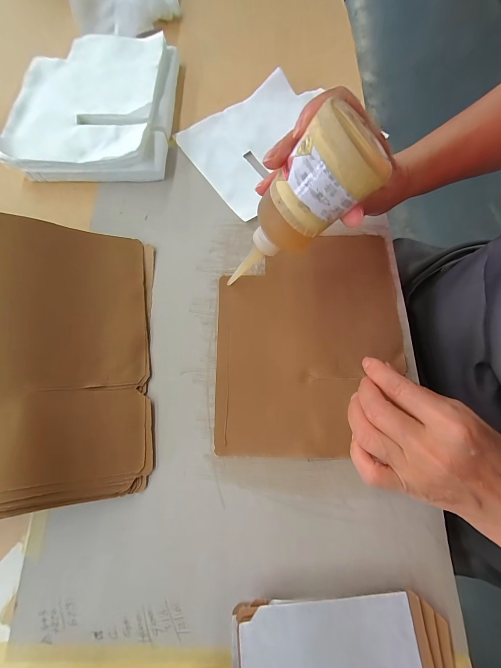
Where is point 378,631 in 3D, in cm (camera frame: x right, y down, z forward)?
(9.7, 22.4, 20.2)

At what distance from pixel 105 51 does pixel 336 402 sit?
0.556 meters

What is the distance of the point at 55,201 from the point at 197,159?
0.632ft

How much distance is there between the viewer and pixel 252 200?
0.336 metres

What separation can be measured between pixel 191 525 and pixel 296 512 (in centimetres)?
9.5

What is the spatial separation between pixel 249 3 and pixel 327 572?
878mm

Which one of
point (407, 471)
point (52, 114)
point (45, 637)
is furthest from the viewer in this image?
point (52, 114)

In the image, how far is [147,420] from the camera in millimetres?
265

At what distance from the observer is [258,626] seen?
0.673ft

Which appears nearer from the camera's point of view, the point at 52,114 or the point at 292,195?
the point at 292,195

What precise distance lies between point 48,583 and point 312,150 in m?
0.395

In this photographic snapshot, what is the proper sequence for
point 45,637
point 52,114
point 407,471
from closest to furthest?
point 407,471, point 45,637, point 52,114

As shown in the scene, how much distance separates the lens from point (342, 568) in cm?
22.9

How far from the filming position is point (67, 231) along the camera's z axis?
28.6cm

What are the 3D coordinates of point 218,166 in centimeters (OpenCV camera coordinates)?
(-4.2, -22.0, 35.3)

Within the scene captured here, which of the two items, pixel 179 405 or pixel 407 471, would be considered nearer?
pixel 407 471

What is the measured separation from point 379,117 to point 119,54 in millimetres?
1554

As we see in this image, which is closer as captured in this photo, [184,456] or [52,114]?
[184,456]

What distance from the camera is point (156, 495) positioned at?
0.808 ft

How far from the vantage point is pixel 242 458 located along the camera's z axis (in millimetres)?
255

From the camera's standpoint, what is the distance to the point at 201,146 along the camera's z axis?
360mm

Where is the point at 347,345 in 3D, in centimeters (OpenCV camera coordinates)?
(10.4, 1.2, 28.5)

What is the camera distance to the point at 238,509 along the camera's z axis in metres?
0.244
